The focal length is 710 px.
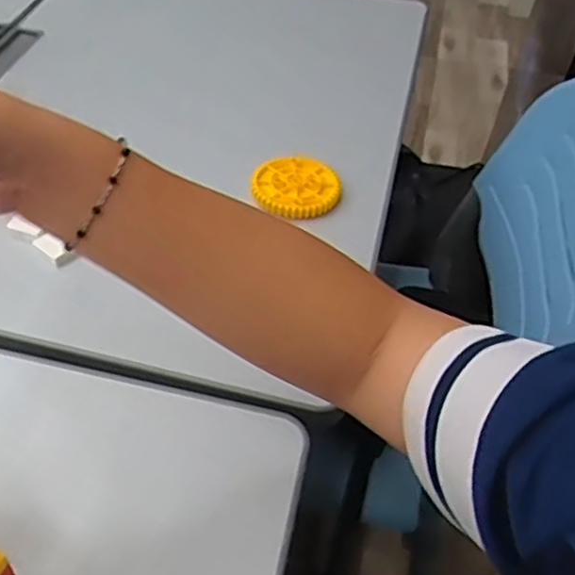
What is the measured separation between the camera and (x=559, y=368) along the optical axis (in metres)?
0.30

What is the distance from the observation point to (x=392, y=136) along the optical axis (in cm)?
96.3

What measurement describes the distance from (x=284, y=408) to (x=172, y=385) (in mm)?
81

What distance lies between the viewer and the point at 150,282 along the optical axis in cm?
35.1

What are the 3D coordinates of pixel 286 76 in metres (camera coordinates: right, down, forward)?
(-0.006, -0.277, 0.955)

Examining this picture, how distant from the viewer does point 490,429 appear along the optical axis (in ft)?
1.00

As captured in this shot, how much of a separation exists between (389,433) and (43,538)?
215 mm

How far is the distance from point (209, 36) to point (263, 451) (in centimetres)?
68.9

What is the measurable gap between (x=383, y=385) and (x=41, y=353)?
0.27 meters

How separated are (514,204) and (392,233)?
0.52 metres

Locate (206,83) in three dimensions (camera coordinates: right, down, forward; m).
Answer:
(-0.117, -0.287, 1.004)

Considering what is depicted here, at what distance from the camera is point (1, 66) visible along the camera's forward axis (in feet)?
2.88

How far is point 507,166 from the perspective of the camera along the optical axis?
80.3 cm

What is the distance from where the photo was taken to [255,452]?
1.477ft

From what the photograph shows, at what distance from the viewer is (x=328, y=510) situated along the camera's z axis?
731mm

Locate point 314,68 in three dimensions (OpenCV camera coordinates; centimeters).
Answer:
(3.1, -28.2, 94.0)

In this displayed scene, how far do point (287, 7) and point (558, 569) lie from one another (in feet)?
2.64

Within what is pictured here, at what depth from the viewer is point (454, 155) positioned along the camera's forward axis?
1752 mm
